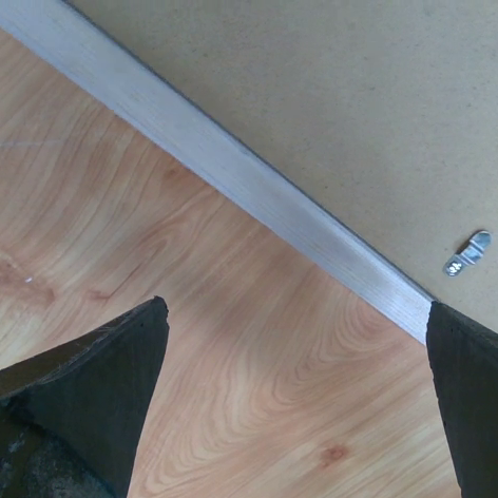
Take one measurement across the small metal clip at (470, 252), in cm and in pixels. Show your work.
Actual size ≈ 2.3 cm
Opposite edges: (448, 275), (489, 234)
Size in pixels = sqrt((489 - 448)^2 + (275 - 234)^2) = 58 px
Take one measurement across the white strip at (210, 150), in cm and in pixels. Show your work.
Actual size ≈ 1.6 cm
Opposite edges: (195, 172), (225, 131)
Size in pixels = sqrt((225 - 195)^2 + (172 - 131)^2) = 51 px
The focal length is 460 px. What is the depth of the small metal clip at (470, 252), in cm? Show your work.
Distance from the camera = focal length * actual size / size in pixels = 460 * 2.3 / 58 = 18.2 cm
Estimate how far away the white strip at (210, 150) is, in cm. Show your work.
Distance from the camera = focal length * actual size / size in pixels = 460 * 1.6 / 51 = 14.4 cm
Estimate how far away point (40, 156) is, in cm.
15.9
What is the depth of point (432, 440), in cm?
23.9
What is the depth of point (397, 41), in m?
0.148
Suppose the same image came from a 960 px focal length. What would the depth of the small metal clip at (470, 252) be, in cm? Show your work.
Distance from the camera = focal length * actual size / size in pixels = 960 * 2.3 / 58 = 38.1 cm
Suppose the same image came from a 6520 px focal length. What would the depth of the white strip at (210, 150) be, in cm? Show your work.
Distance from the camera = focal length * actual size / size in pixels = 6520 * 1.6 / 51 = 204.5 cm
